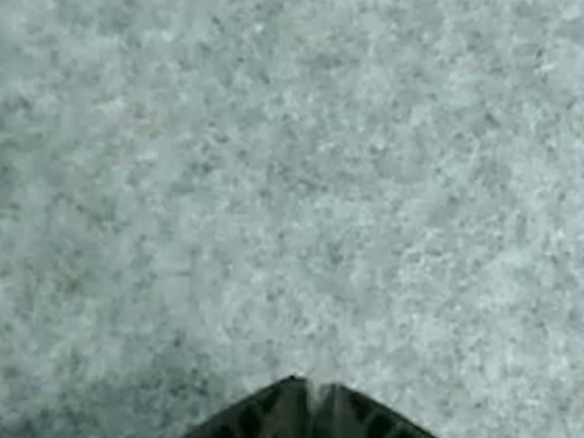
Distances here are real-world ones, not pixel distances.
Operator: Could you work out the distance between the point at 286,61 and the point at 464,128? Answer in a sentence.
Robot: The distance separating the point at 286,61 and the point at 464,128 is roughly 30 mm.
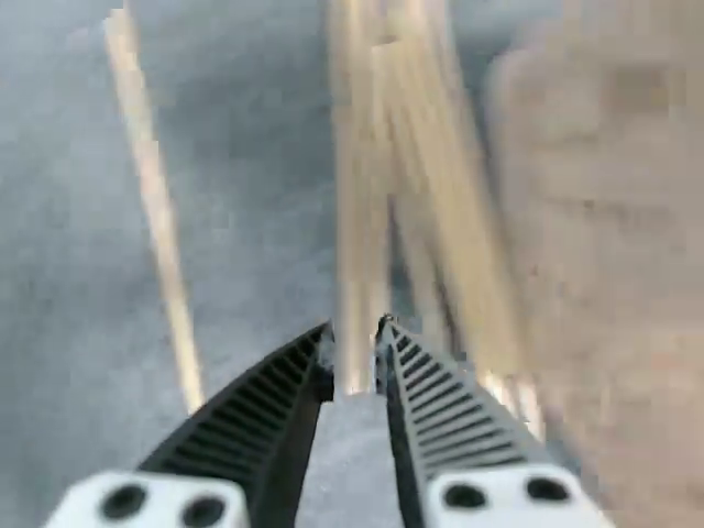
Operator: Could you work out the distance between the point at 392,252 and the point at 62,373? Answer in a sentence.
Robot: The distance separating the point at 392,252 and the point at 62,373 is roughly 172 mm.
